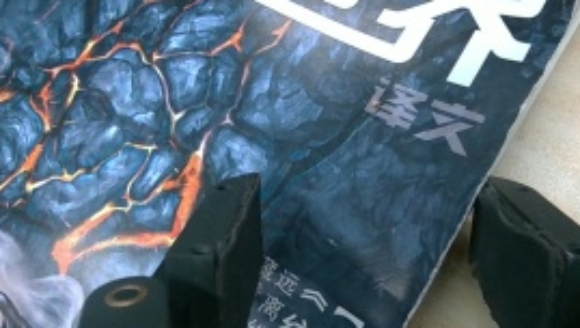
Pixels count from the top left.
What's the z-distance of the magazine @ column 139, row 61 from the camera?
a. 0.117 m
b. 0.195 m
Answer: a. 0.117 m
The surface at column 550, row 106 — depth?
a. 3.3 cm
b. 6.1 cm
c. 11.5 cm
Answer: c. 11.5 cm
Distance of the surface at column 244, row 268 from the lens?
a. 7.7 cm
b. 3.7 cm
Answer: a. 7.7 cm
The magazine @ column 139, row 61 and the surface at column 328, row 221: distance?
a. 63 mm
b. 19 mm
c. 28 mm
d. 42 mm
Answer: a. 63 mm
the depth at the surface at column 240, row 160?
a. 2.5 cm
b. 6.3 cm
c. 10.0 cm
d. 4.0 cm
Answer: c. 10.0 cm
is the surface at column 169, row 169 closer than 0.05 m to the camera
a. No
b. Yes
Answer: a. No
